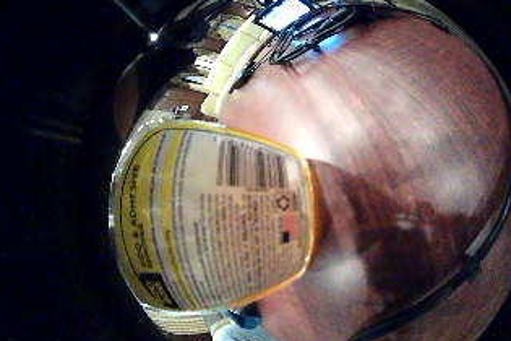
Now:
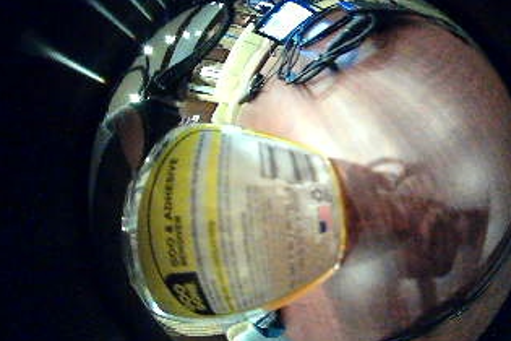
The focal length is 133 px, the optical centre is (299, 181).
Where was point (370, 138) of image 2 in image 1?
[343, 97]
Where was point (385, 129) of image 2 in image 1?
[356, 88]
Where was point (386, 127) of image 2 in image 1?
[357, 87]
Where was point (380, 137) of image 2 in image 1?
[352, 95]
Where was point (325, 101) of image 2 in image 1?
[306, 75]
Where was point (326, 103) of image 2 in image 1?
[308, 76]
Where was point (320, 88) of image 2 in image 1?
[304, 66]
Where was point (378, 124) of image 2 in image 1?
[350, 85]
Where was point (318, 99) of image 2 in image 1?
[301, 74]
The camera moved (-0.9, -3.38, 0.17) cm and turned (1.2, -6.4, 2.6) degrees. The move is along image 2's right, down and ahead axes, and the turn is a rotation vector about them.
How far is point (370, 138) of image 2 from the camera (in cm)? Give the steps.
In image 1: (343, 97)
Lens distortion: too large to triangulate
Estimated depth ≈ 7.9 cm
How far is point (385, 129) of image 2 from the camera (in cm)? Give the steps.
In image 1: (356, 88)
Lens distortion: too large to triangulate
Estimated depth ≈ 7.0 cm
